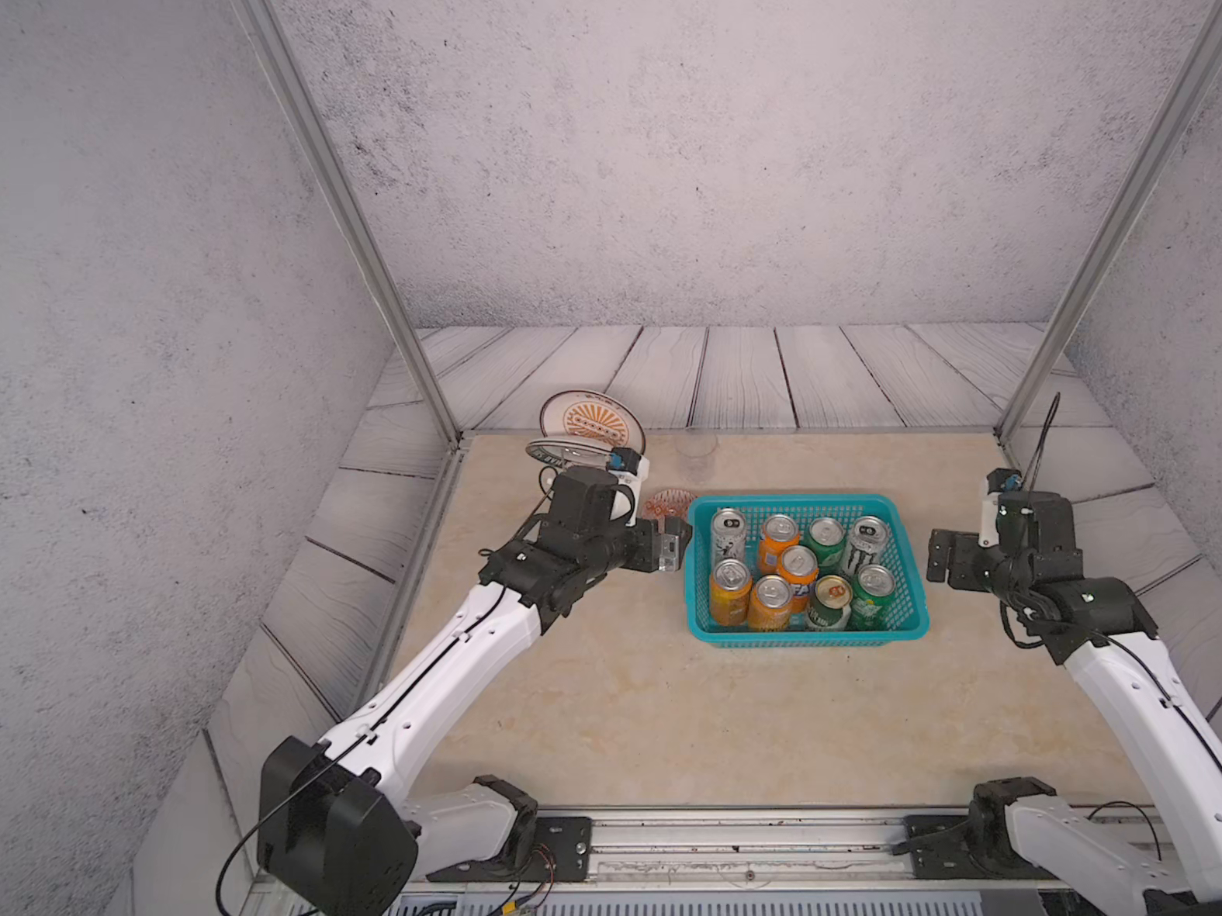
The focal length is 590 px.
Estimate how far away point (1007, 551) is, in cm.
59.2
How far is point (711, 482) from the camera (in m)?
1.157
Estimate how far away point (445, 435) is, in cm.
124.5
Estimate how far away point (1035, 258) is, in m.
0.979
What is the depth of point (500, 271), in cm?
99.5
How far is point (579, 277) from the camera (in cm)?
100.9
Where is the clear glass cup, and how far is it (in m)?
(699, 447), 1.126 m
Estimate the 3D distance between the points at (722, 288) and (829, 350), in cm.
24.6
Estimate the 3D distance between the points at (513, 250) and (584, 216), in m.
0.138
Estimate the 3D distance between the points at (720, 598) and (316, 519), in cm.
59.0
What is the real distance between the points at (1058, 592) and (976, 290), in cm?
68.3
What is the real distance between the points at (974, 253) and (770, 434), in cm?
49.9
